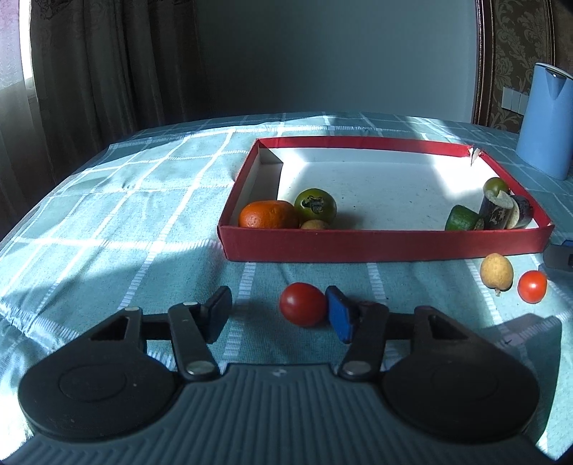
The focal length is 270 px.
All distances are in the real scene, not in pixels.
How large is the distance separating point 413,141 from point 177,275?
321 millimetres

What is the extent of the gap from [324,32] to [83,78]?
922 mm

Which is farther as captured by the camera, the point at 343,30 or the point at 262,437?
the point at 343,30

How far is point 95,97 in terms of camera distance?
2.070ft

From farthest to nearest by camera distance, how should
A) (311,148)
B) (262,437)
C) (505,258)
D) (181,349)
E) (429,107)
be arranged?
(429,107), (311,148), (505,258), (181,349), (262,437)

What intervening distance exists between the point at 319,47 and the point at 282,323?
1.128 metres

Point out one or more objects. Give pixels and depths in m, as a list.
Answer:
- red box (387, 245): 0.175 m
- red tomato (303, 304): 0.145 m
- orange (268, 214): 0.189 m

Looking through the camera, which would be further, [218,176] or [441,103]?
[441,103]

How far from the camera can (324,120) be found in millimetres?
514

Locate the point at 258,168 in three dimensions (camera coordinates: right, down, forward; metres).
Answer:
(-0.027, -0.073, 0.325)

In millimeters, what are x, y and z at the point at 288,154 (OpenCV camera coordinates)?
(9, -94, 334)

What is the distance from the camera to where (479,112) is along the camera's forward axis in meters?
0.747

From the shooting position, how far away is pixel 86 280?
184mm

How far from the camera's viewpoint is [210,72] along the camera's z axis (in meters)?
1.111

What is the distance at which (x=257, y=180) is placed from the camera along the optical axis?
30.4 cm

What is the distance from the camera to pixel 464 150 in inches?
12.02

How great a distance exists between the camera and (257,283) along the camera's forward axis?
0.601 feet

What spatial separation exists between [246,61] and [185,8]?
44.1 cm
